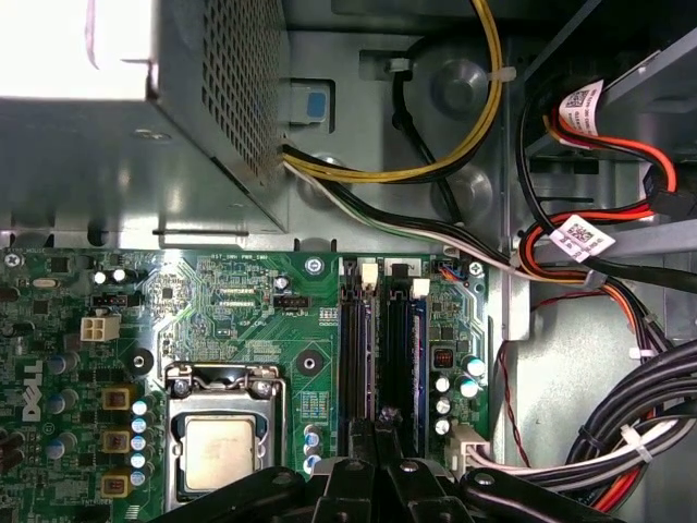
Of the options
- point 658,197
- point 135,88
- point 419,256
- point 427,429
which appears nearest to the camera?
point 135,88

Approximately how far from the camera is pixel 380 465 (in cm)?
11.5

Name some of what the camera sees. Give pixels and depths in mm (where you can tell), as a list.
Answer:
- white logo (33, 387): 188 mm
- red cables (616, 143)
- CPU socket (218, 452): 184 mm
- green motherboard (251, 316): 192 mm

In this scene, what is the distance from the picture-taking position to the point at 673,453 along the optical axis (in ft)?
0.703

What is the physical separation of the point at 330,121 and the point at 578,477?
177 millimetres

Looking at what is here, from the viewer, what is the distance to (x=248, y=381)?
189 millimetres

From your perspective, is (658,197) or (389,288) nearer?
(658,197)

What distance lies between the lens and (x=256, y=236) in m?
0.199

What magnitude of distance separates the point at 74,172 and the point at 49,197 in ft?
0.128

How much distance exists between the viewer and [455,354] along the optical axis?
190 mm

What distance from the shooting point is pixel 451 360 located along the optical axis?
7.43 inches

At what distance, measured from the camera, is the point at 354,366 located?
17.8 centimetres

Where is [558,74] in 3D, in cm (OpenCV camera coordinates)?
(7.2, -6.6, 14.6)

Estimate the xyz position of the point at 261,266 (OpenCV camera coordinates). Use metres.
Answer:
(-0.039, 0.000, 0.194)

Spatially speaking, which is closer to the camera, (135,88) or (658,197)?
(135,88)

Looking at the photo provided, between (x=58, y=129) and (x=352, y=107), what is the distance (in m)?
0.162

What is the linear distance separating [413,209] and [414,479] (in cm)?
13.0

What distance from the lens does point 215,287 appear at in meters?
0.192
